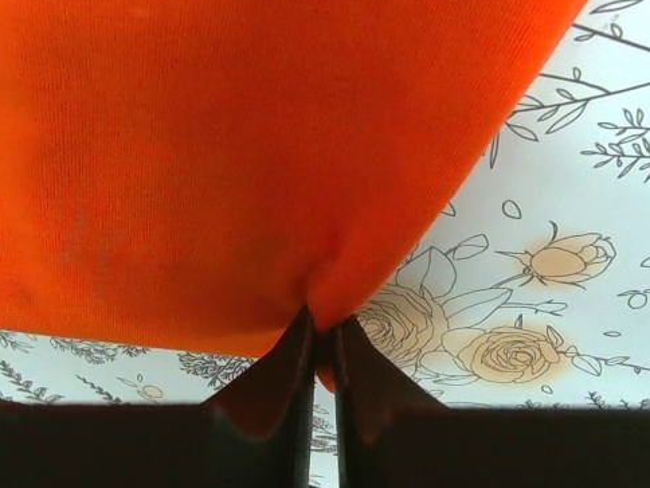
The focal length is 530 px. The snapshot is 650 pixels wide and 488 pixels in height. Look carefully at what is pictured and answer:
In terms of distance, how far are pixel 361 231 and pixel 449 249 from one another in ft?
0.092

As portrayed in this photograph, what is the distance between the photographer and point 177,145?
0.108m

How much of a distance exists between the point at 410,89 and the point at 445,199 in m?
0.025

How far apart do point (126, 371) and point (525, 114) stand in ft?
0.501

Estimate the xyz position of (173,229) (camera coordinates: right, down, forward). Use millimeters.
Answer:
(-35, -3, 121)

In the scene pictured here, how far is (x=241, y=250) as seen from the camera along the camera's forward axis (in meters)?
0.124

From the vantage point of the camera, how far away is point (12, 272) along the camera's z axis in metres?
0.132

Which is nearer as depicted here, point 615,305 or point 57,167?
point 57,167

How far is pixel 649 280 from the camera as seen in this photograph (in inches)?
5.06

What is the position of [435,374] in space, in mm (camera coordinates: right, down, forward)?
(35, 41, 164)

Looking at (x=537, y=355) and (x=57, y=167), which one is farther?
(x=537, y=355)

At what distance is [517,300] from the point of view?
5.46 inches

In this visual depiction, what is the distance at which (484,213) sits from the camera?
0.399ft

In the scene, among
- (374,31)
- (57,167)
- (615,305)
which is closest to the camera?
(374,31)

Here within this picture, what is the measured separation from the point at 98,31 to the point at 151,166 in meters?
0.028

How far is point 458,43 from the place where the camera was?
0.090m

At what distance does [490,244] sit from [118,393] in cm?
14.6

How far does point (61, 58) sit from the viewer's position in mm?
98

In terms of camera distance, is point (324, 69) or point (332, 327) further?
point (332, 327)

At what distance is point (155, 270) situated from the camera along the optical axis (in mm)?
130

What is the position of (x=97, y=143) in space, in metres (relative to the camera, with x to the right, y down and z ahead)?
(-0.047, -0.021, 0.109)

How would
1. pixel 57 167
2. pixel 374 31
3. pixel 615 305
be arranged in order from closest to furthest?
pixel 374 31
pixel 57 167
pixel 615 305

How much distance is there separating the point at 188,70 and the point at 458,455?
8.7cm
